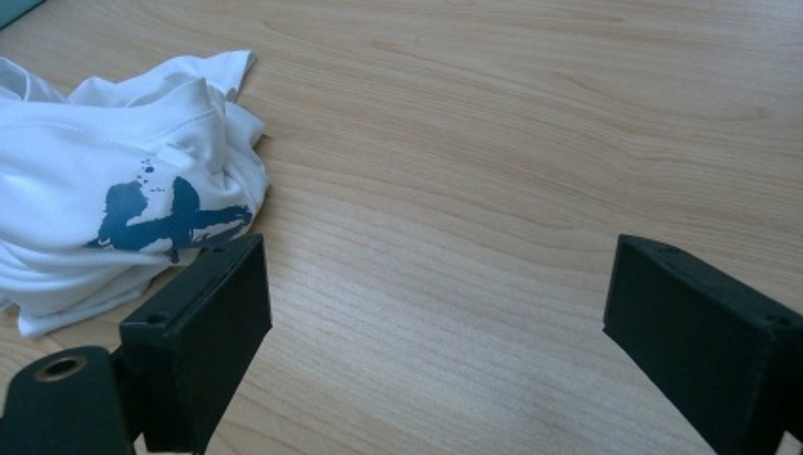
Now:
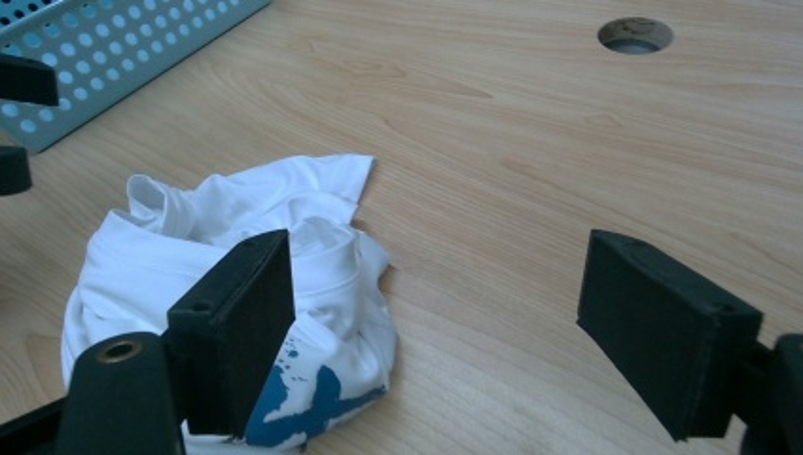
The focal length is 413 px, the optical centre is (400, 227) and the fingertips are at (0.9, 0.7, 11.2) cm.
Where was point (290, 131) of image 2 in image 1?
[173, 42]
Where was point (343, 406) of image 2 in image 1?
[207, 220]
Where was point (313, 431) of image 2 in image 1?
[179, 239]
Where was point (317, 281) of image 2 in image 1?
[172, 117]
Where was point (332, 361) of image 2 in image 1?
[186, 173]
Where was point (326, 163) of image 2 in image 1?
[205, 58]
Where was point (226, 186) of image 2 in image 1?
[107, 89]
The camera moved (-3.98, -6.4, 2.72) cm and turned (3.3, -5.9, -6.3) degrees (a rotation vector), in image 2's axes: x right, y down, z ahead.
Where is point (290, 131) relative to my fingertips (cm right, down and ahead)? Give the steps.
In image 1: (173, 42)
Lens distortion: small
Without the rotation = (173, 42) rotated by (-3.3, 5.9, 6.3) degrees = (249, 58)
Shift in y = 58 - 131 = -73 px
Pixels from centre = 58 - 227 = -169 px
Depth = (focal length * move down - pixels from centre * move ahead) / shift = (413 * (-6.4) - (-169) * 2.72) / (-73) = (-2643.2 - (-459.68)) / (-73) = -2183.52 / (-73) = 29.9 cm
Right of the camera = (x - centre x) * depth / focal length = (290 - 400) * 29.9 / 413 = -8.0 cm
Down from the camera = (y - centre y) * depth / focal length = (131 - 227) * 29.9 / 413 = -7.0 cm
Offset = (right, down, depth) - fingertips = (-8.0, -7.0, 29.9) - (0.9, 0.7, 11.2) = (-8.9, -7.7, 18.7) cm
Between the fingers? no
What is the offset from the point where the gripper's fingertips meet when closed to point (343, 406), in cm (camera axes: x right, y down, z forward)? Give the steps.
In image 1: (207, 220)
Lens distortion: small
Without the rotation = (207, 220) rotated by (-3.3, 5.9, 6.3) degrees = (257, 226)
Shift in y = 226 - 406 = -180 px
Pixels from centre = 226 - 227 = -1 px
Depth = (focal length * move down - pixels from centre * move ahead) / shift = (413 * (-6.4) - (-1) * 2.72) / (-180) = (-2643.2 - (-2.72)) / (-180) = -2640.48 / (-180) = 14.7 cm
Right of the camera = (x - centre x) * depth / focal length = (343 - 400) * 14.7 / 413 = -2.0 cm
Down from the camera = (y - centre y) * depth / focal length = (406 - 227) * 14.7 / 413 = 6.4 cm
Offset = (right, down, depth) - fingertips = (-2.0, 6.4, 14.7) - (0.9, 0.7, 11.2) = (-2.9, 5.7, 3.5) cm
Between the fingers? no
